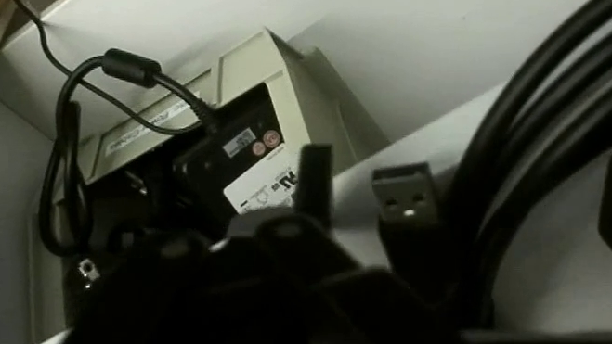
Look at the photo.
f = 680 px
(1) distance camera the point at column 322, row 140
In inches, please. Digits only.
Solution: 17.1
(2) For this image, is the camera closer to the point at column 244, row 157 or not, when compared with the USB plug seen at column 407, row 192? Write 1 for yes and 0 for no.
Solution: 0
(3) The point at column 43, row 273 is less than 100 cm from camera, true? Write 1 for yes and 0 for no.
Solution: 1
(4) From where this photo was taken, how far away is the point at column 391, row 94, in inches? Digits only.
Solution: 21.8
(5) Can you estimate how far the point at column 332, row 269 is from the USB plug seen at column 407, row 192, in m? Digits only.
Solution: 0.049
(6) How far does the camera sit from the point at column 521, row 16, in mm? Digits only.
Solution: 510
